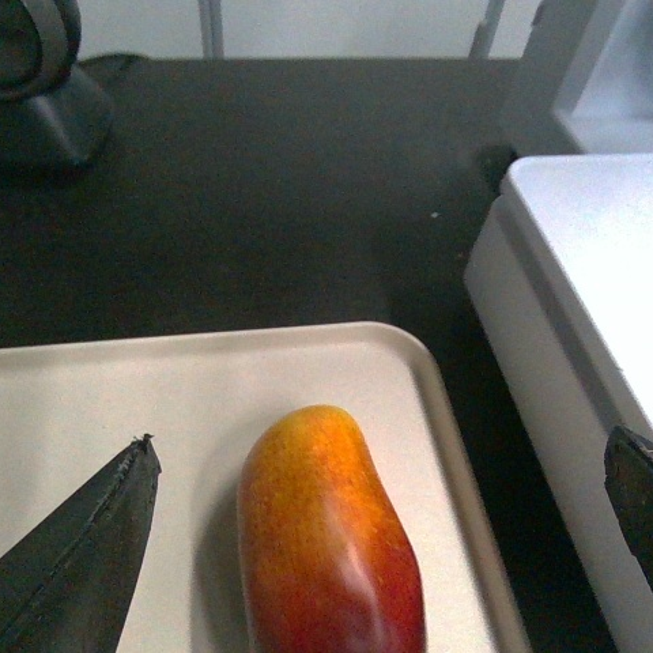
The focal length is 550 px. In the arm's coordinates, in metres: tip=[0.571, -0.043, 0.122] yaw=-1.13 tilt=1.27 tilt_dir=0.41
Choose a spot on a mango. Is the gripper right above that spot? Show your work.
Mango: at (328, 538)
Spot straight below the gripper: (338, 599)
Error right in the image ≈ -0.003 m
Error up in the image ≈ 0.019 m
Image right, in the arm's axes = (cos(yaw), sin(yaw)) = (cos(-1.13), sin(-1.13)) = (0.427, -0.904)
Image up, in the arm's axes = (-sin(yaw), cos(yaw)) = (0.904, 0.427)
Move = error right * image right + error up * image up = -0.003 * (0.427, -0.904) + 0.019 * (0.904, 0.427) = (0.016, 0.011) m
Target = tip + move = (0.571, -0.043) + (0.016, 0.011) = (0.587, -0.032) m
Distance to move = sqrt(0.016^2 + 0.011^2) = 0.019 m
Lined up (within 0.02 m)? 0.019 < 0.02, so yes
